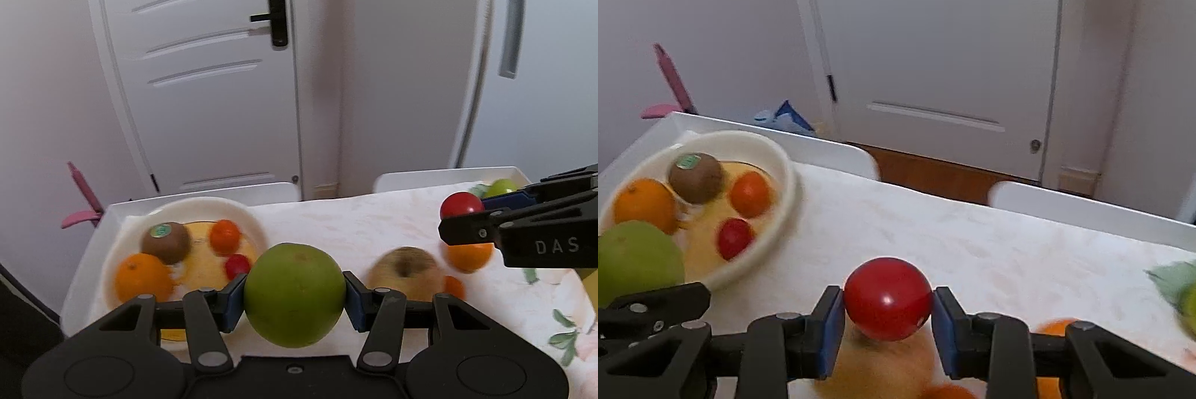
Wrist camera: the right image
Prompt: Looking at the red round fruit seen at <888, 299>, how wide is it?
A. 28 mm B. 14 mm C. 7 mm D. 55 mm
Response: A.

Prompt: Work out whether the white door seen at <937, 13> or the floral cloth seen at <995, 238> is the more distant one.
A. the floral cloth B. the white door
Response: B.

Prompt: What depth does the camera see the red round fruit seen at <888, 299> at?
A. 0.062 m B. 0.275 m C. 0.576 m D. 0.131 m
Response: D.

